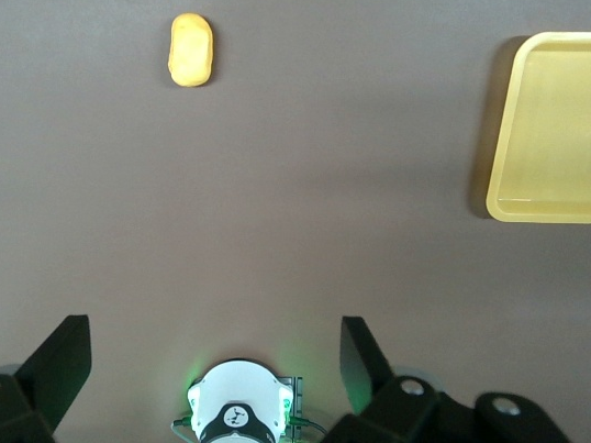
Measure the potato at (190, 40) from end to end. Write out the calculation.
Actual size ~ 9.3 cm
Edges: (190, 12), (190, 87)
Size in pixels = 87 - 12 = 75 px
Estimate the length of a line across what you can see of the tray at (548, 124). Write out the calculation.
Actual size ~ 26.2 cm
Edges: (537, 34), (537, 222)
Size in pixels = 222 - 34 = 188 px
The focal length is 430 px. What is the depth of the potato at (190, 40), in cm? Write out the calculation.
Depth = focal length * actual size / size in pixels = 430 * 9.3 / 75 = 53.3 cm
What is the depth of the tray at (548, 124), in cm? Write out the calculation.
Depth = focal length * actual size / size in pixels = 430 * 26.2 / 188 = 59.9 cm
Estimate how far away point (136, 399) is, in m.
0.770
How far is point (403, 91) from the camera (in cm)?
58.8
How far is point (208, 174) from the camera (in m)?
0.638
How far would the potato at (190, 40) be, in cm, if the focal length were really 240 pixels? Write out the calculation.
Depth = focal length * actual size / size in pixels = 240 * 9.3 / 75 = 29.8 cm
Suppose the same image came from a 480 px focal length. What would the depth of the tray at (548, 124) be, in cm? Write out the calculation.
Depth = focal length * actual size / size in pixels = 480 * 26.2 / 188 = 66.9 cm
